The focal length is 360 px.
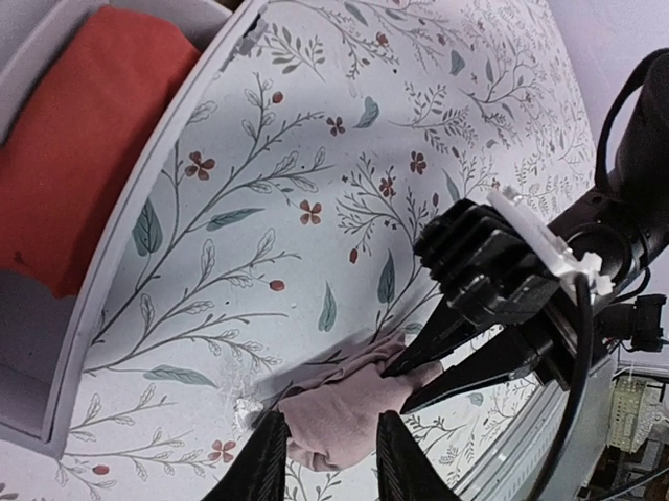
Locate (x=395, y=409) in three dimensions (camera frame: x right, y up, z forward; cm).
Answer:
(3.3, -8.4, 16.6)

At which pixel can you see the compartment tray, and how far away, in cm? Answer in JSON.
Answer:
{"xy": [27, 350], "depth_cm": 10.4}

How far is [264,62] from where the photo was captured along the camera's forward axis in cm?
17.4

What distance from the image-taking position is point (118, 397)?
12.9 cm

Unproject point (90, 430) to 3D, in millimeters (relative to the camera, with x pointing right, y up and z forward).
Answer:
(-108, -83, 119)

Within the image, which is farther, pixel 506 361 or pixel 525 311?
pixel 506 361

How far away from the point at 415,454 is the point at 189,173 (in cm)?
14.2

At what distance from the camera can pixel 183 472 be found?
14.1 centimetres

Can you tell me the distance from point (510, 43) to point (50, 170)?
1.498ft

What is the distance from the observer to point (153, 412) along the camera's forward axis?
0.137 m

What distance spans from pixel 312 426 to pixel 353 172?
139 mm

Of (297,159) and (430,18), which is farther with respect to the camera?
(430,18)

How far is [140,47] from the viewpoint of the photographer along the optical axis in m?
0.098

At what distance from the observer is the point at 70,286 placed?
0.092 meters

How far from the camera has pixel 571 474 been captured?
47.6 cm

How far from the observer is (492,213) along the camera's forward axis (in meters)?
0.090

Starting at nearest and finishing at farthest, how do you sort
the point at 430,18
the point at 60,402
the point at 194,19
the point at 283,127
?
the point at 60,402 < the point at 194,19 < the point at 283,127 < the point at 430,18

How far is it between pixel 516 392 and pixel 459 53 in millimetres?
338
